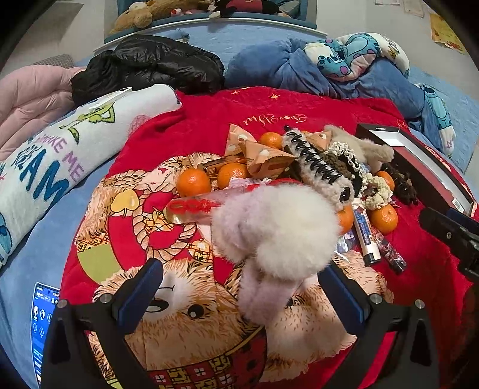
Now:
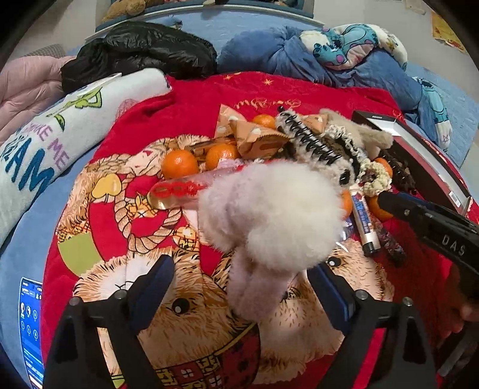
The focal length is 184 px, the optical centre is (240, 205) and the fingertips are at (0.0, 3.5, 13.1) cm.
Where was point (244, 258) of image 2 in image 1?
[253, 269]
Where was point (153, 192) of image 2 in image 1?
[169, 207]
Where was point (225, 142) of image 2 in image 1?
[235, 161]
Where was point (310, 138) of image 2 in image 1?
[314, 157]
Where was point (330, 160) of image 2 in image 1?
[332, 179]
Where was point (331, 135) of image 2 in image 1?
[334, 152]
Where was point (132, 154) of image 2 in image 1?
[147, 170]
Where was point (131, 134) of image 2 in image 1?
[145, 150]
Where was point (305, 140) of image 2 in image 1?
[309, 159]
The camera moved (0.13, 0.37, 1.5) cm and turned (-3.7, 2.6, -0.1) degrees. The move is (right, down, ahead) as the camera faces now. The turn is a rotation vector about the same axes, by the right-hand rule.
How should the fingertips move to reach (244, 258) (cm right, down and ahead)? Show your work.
Same point in image 1: (253, 269)
Lens distortion: small
Without the rotation = (253, 269) rotated by (3.7, -2.6, 0.1) degrees = (244, 256)
Disparity in y = 256 − 258 = -2 px, too small to triangulate
Estimated depth ≈ 10.5 cm
Right of the camera = (x − centre x) × depth / focal length = (244 − 240) × 10.5 / 184 = 0.2 cm
Down from the camera = (y − centre y) × depth / focal length = (258 − 205) × 10.5 / 184 = 3.0 cm
Offset = (right, down, depth) − fingertips = (0.2, 3.0, 10.5) − (0.0, 3.5, 13.1) = (0.2, -0.5, -2.6) cm
Between the fingers? maybe
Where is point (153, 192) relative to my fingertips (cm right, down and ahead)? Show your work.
Same point in image 1: (169, 207)
Lens distortion: small
Without the rotation = (169, 207) rotated by (3.7, -2.6, 0.1) degrees = (159, 195)
Disparity in x = 159 − 153 = 6 px, too small to triangulate
Estimated depth ≈ 15.4 cm
Right of the camera ≈ -7.9 cm
Down from the camera ≈ -1.2 cm
Offset = (right, down, depth) − fingertips = (-7.9, -1.2, 15.4) − (0.0, 3.5, 13.1) = (-7.9, -4.7, 2.3) cm
Between the fingers? no
